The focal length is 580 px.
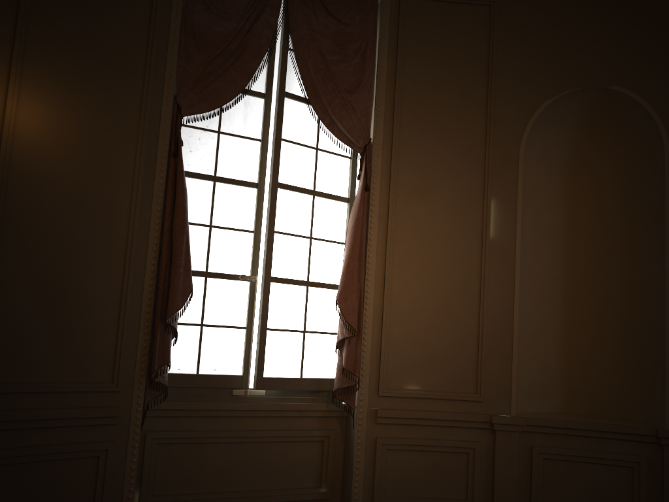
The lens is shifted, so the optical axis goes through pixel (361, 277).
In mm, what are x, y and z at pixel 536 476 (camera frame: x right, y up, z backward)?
(1123, -1279, -3723)

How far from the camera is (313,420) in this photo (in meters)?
3.88

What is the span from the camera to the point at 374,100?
407 cm

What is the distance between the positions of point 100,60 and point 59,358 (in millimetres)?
1611

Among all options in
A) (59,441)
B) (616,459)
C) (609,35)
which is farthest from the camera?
(609,35)

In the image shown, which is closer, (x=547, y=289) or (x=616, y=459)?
(x=616, y=459)

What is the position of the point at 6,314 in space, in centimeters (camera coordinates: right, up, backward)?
(-171, -17, -279)

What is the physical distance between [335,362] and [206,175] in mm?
1501

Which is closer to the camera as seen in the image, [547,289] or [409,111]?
[409,111]

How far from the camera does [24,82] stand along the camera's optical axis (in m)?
2.88

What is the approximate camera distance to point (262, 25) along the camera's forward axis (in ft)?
12.2

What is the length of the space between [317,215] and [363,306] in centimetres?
71

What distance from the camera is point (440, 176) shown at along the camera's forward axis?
3.98 metres

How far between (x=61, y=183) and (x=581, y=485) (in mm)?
3537

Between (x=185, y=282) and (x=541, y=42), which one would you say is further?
(x=541, y=42)

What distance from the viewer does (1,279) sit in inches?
109

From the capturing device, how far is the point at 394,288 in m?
3.86

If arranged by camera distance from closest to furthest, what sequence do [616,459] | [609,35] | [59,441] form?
1. [59,441]
2. [616,459]
3. [609,35]

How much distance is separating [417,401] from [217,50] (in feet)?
8.32

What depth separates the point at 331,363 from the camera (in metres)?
3.95

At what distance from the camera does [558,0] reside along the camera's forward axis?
4.10m

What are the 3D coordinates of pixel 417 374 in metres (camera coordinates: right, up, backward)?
(0.37, -0.64, -3.82)

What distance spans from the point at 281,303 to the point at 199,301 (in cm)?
52
